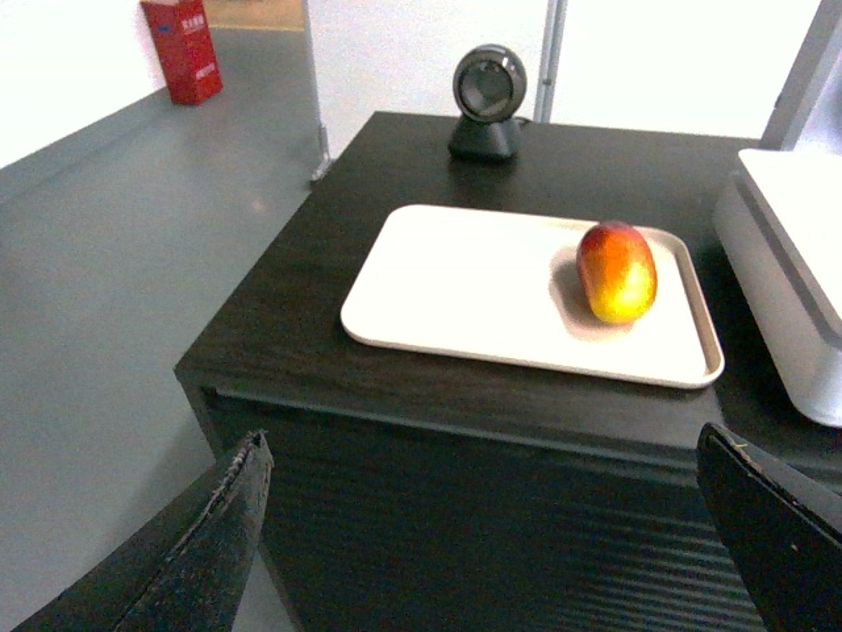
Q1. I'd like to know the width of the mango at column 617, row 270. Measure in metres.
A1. approximately 0.059 metres

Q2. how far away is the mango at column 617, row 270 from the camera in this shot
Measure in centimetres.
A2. approximately 42.2 centimetres

